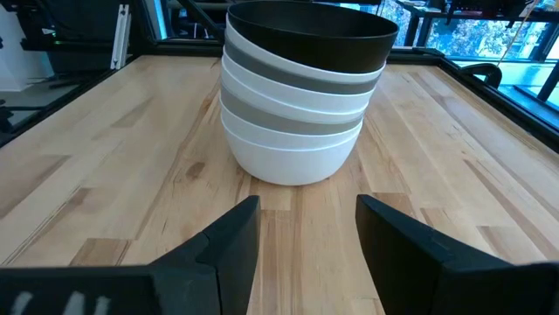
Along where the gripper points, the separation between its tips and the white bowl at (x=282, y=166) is 164 millimetres.
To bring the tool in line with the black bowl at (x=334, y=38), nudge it right.
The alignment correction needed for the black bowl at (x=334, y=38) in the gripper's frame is 25 millimetres to the right and 65 millimetres up.
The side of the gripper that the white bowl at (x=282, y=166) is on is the left.
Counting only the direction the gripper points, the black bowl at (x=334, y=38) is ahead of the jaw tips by 122 millimetres.
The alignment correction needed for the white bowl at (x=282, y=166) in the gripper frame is 13 millimetres to the left and 51 millimetres down.
